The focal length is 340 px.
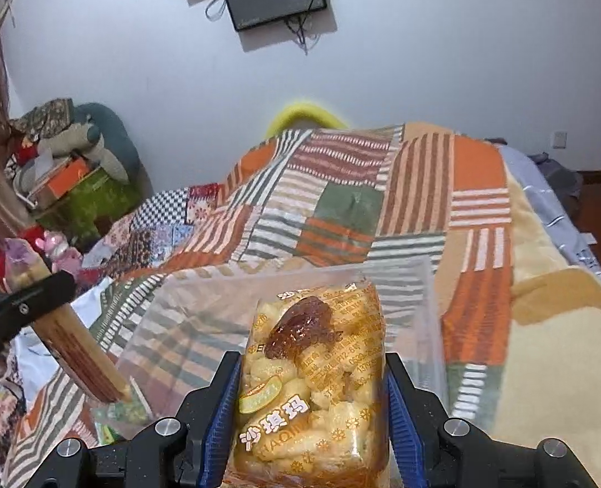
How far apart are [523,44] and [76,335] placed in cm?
171.2

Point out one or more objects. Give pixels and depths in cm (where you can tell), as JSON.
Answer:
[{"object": "clear plastic container", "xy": [422, 300]}, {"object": "sachima pack", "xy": [314, 388], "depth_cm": 9.5}]

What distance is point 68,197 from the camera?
1300 mm

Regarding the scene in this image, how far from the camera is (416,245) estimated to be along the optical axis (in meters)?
0.49

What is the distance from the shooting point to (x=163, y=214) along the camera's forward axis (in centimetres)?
103.9

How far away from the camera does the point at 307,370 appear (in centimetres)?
10.1

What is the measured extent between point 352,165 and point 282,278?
430 millimetres

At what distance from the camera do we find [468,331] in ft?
0.85

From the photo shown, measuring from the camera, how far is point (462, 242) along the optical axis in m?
0.45

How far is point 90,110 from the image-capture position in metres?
1.46

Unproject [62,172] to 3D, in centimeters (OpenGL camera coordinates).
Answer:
(-110.2, 36.2, -129.6)

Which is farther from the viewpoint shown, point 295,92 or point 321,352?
point 295,92

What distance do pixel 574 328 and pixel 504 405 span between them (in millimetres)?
92

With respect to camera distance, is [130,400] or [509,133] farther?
[509,133]

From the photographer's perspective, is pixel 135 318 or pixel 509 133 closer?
pixel 135 318

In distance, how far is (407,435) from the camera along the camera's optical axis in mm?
74

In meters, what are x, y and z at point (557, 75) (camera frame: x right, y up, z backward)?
(1.165, 0.823, -1.108)

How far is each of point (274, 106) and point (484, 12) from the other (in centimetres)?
103.7
